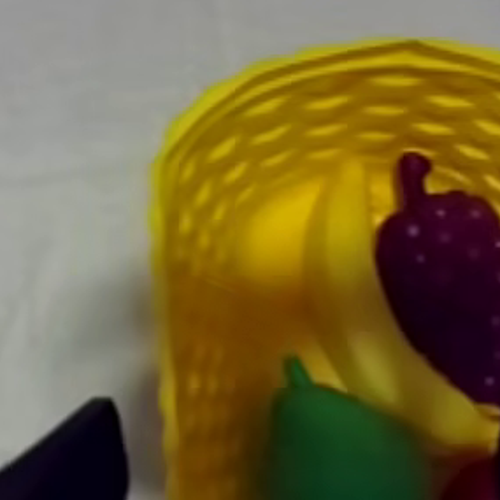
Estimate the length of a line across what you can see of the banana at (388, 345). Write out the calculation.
Real size ≈ 12.3 cm
Edge pixels: (316, 206), (443, 449)
Apparent size = sqrt((443 - 316)^2 + (449 - 206)^2) = 274 px
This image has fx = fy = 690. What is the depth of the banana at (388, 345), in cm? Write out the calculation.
Depth = focal length * real size / apparent size = 690 * 12.3 / 274 = 31.0 cm
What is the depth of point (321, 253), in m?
0.31
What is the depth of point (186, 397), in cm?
21.4
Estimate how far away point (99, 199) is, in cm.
31.8
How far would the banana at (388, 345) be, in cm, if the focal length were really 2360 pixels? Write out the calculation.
Depth = focal length * real size / apparent size = 2360 * 12.3 / 274 = 105.9 cm
